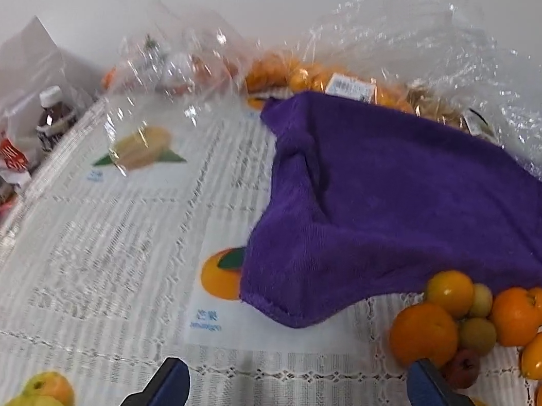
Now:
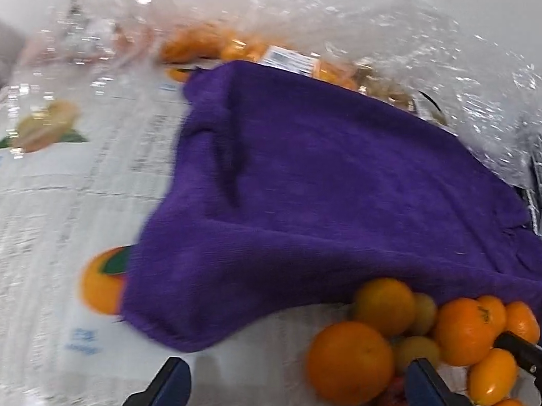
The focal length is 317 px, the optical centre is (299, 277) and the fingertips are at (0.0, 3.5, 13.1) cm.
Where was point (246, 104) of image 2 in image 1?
[321, 130]
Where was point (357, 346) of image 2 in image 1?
[429, 323]
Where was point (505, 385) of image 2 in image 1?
out of view
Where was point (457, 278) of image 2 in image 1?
[508, 271]
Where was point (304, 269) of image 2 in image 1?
[387, 262]
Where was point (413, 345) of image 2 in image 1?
[474, 326]
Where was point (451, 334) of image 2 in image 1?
[505, 318]
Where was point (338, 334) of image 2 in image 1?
[412, 314]
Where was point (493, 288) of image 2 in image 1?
[539, 279]
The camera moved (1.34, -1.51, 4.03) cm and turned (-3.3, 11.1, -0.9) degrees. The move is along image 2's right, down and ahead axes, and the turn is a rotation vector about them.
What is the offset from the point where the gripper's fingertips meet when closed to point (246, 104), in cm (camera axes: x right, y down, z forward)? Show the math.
Match in image 1: (321, 130)
Lens distortion: too large to triangulate
Estimated depth ≈ 23.8 cm
Right of the camera ≈ -4.5 cm
Down from the camera ≈ -14.8 cm
From the fingertips = (right, down, depth) - fingertips = (-4.5, -14.8, 23.8) - (0.0, 3.5, 13.1) = (-4.5, -18.3, 10.7) cm
Is that point where the fingertips would close? no
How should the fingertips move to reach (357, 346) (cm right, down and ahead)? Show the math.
Match in image 1: (429, 323)
Lens distortion: small
Corrected for the turn = (429, 323) rotated by (3.3, -11.1, 0.9) degrees = (361, 304)
Disparity in y = 304 - 346 = -42 px
Pixels from centre = 304 - 277 = 27 px
Depth = (focal length · move down - pixels from centre · move ahead) / disparity = (317 · (-1.51) - 27 · 4.03) / (-42) = (-478.67 - 108.81) / (-42) = -587.48 / (-42) = 14.0 cm
Right of the camera = (x - centre x) · depth / focal length = (357 - 299) · 14.0 / 317 = 2.6 cm
Down from the camera = (y - centre y) · depth / focal length = (346 - 277) · 14.0 / 317 = 3.0 cm
From the fingertips = (right, down, depth) - fingertips = (2.6, 3.0, 14.0) - (0.0, 3.5, 13.1) = (2.6, -0.5, 0.9) cm
Is that point where the fingertips would close? maybe
